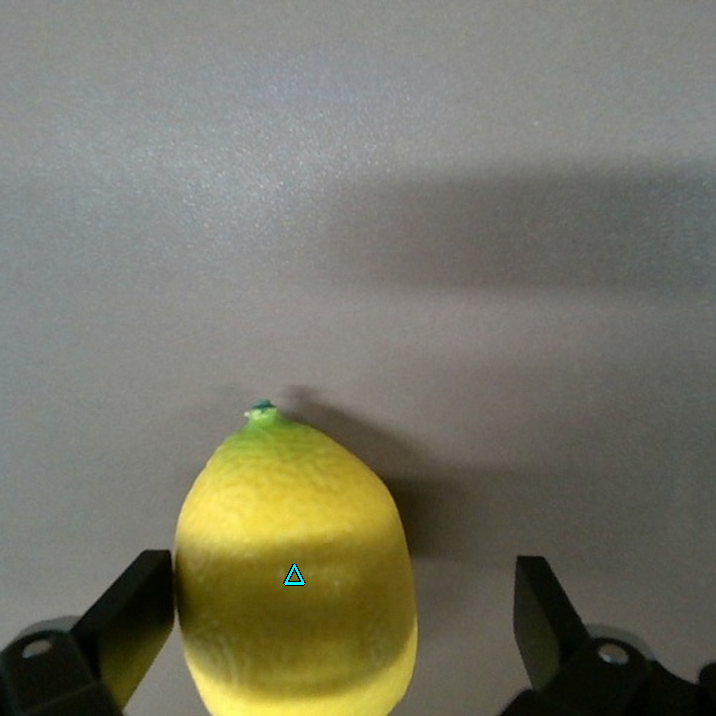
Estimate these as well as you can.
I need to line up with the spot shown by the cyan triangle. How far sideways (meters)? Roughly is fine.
My estimate is 0.01 m to the left.
